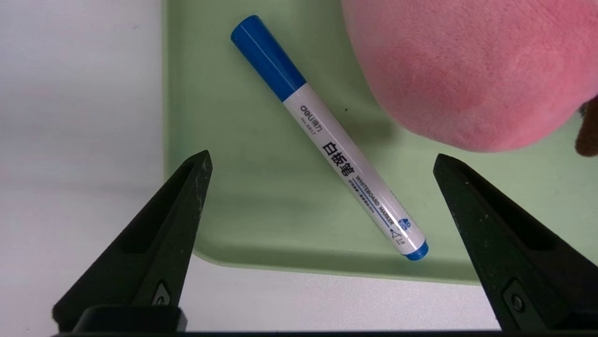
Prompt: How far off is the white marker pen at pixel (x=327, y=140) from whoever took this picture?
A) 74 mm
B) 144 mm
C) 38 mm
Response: B)

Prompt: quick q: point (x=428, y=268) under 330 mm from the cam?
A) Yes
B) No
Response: A)

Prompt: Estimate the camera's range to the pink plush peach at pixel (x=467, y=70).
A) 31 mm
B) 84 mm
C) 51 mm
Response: B)

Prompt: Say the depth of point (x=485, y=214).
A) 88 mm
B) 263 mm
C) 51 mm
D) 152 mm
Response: A)

